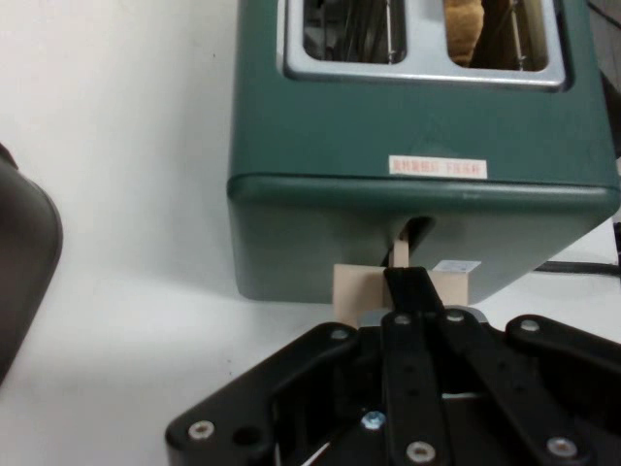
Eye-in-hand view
Compared with the spot at (144, 229), is the spot at (400, 254) closer to the camera? Return a boolean.

True

What is the distance between the spot at (13, 391) and the beige lever at pixel (363, 289), measured point to point?

0.197 m.

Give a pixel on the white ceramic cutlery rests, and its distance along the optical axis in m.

White ceramic cutlery rests not visible.

